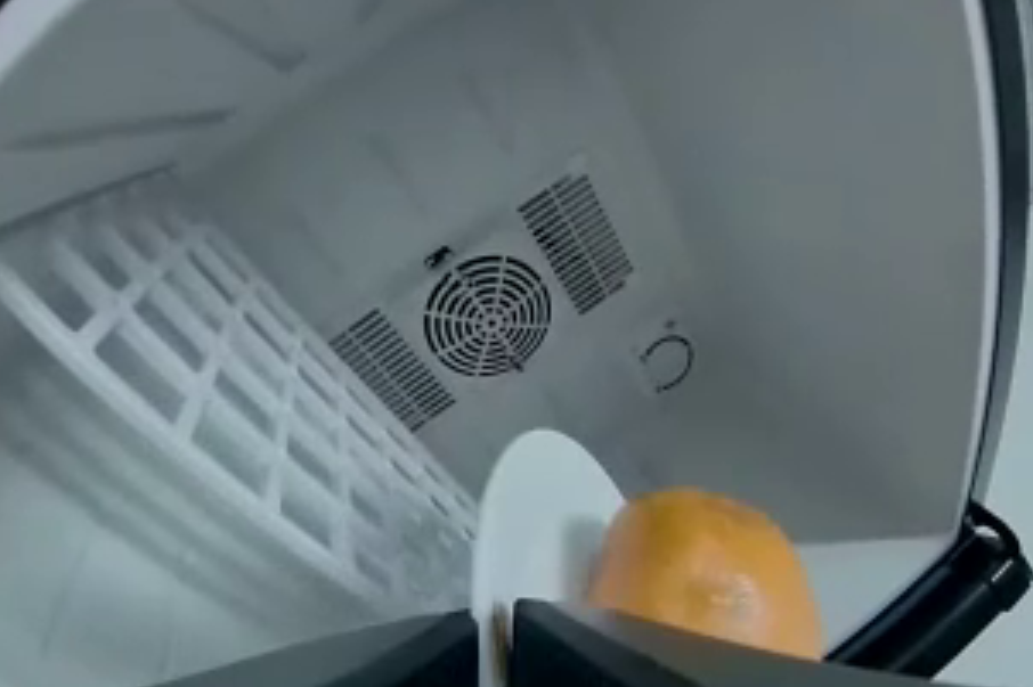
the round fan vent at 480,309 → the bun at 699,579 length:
8 inches
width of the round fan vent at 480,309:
3 inches
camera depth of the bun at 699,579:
5 inches
